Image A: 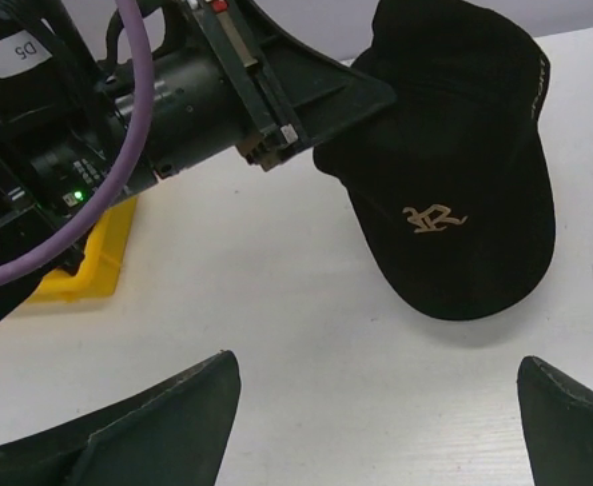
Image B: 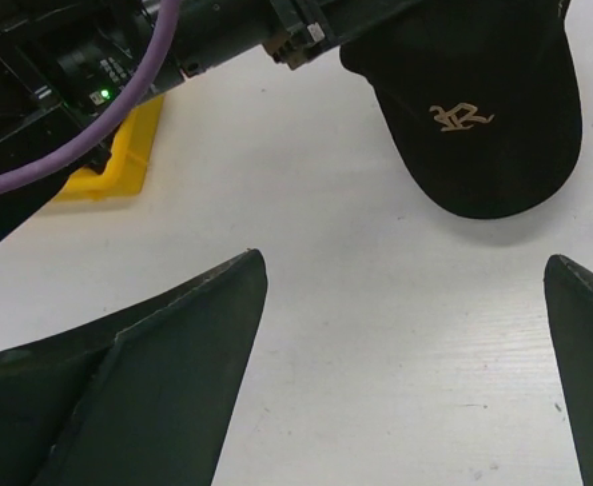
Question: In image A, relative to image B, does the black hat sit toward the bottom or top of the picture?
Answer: bottom

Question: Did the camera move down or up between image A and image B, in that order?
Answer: down

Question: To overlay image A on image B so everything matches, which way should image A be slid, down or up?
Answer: up

